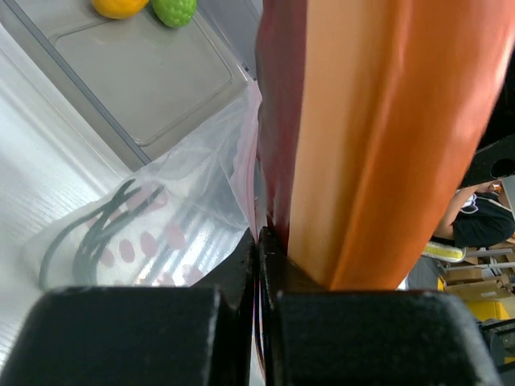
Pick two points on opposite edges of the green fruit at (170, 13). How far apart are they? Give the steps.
Actual size: about 6.4 cm
Edge pixels: (155, 13), (193, 13)
Size in the image = 193 - 155 = 38 px
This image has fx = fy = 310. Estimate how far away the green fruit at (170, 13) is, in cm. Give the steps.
Distance = focal length * actual size / size in the image = 310 * 6.4 / 38 = 52.2 cm
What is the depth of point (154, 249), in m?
0.43
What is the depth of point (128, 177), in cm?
43.7
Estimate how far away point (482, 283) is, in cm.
354.7
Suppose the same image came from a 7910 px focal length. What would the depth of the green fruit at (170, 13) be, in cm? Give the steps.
Distance = focal length * actual size / size in the image = 7910 * 6.4 / 38 = 1332.2 cm
